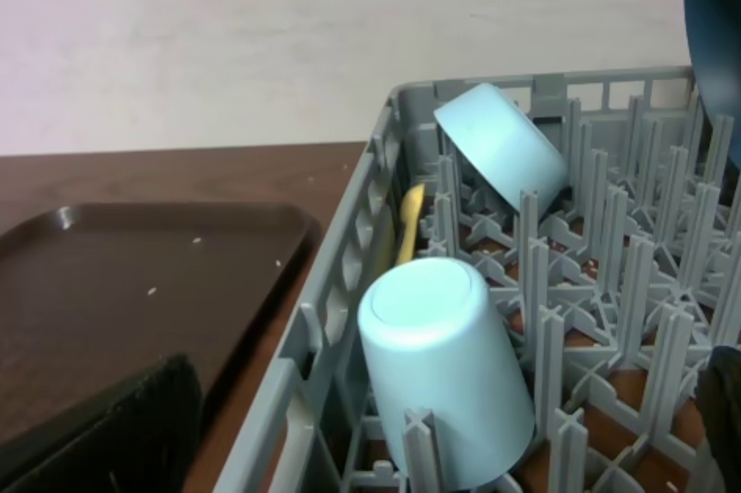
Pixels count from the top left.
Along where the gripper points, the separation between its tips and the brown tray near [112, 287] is 271 mm.
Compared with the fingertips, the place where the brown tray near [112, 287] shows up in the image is higher.
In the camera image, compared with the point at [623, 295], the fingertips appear lower.
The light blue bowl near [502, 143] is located 270 mm from the end effector's fingertips.
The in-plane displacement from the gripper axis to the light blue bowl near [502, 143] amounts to 41 mm right and 33 mm down.
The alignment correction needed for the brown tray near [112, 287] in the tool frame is 267 mm left and 156 mm down.
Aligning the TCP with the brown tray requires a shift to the left.
